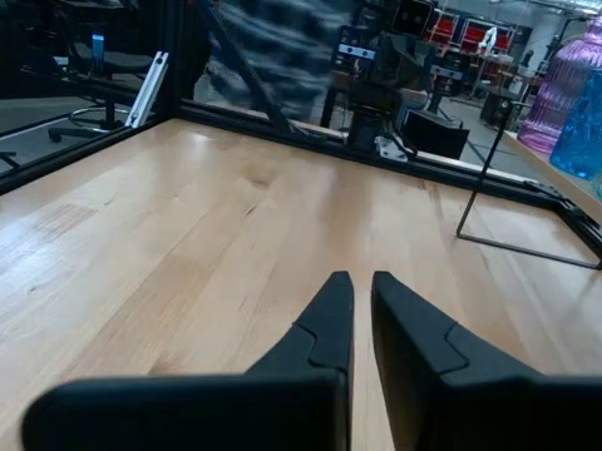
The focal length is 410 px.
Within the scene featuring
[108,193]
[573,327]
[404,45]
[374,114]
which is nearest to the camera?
[573,327]

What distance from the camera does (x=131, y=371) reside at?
0.26m

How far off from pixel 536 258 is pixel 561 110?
0.21 metres

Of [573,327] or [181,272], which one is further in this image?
[573,327]

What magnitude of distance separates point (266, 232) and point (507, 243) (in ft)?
1.11

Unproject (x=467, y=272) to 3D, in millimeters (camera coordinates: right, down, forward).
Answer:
(191, 54, 456)

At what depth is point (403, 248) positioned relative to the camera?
0.47 metres

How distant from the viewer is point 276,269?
389 mm

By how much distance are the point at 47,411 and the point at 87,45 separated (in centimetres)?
93.2

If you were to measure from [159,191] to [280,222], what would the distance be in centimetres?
14.9

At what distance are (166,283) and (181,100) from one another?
531 millimetres

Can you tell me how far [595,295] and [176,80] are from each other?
0.73 metres

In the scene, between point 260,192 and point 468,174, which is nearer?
point 260,192

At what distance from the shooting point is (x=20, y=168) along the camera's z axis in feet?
1.49

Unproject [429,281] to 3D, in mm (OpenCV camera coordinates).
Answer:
(137, 59, 423)

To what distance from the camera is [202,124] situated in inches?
29.98

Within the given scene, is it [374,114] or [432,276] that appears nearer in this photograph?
[432,276]

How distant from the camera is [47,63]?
32.30 inches

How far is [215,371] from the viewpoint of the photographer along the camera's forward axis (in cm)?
27.1

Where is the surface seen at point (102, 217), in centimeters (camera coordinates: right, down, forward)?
(-19.9, -0.8, 41.3)

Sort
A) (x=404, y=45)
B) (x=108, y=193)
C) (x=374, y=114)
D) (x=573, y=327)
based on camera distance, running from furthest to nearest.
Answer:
(x=374, y=114) → (x=404, y=45) → (x=108, y=193) → (x=573, y=327)

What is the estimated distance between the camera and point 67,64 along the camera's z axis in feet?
2.67

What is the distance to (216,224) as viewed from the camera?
0.44m
